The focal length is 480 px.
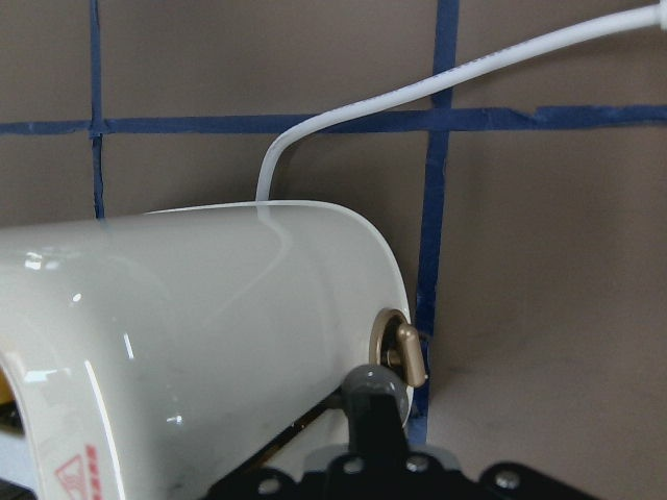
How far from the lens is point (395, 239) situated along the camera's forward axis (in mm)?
242

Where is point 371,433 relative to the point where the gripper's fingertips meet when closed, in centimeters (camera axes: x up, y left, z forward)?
(0.9, 0.2, -2.9)

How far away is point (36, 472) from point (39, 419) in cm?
1.8

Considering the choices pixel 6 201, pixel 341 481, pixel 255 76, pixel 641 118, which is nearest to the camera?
pixel 341 481

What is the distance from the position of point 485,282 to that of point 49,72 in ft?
1.121

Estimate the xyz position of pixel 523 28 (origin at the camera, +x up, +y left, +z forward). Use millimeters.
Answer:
(93, -78, 204)

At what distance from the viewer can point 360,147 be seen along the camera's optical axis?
245mm

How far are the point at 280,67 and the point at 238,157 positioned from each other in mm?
57

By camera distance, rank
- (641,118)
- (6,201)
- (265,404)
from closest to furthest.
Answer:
1. (265,404)
2. (641,118)
3. (6,201)

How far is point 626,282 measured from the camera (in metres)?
0.197

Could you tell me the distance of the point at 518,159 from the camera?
0.692ft

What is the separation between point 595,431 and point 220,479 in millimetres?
170

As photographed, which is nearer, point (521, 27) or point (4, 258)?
point (4, 258)

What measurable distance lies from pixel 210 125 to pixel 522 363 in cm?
21.6

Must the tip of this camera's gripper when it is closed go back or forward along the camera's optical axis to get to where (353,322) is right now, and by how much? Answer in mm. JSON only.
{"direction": "forward", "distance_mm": 21}

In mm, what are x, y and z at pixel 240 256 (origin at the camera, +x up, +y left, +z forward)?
(-3, 32, 155)

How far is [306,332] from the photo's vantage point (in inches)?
6.25

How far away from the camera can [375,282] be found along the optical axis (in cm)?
20.2

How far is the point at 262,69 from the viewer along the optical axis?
10.51 inches

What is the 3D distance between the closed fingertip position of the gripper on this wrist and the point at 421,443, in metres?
0.103

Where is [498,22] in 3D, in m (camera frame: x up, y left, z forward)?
(0.097, -0.069, 0.208)

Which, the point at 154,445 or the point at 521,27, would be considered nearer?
the point at 154,445

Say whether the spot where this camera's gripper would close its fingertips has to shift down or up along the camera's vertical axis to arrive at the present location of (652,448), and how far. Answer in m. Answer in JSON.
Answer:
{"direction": "down", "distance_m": 0.024}

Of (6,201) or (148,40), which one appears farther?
(6,201)

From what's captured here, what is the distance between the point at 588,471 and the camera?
0.213 metres

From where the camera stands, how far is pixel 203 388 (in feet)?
0.399

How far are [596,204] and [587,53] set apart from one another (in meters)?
0.061
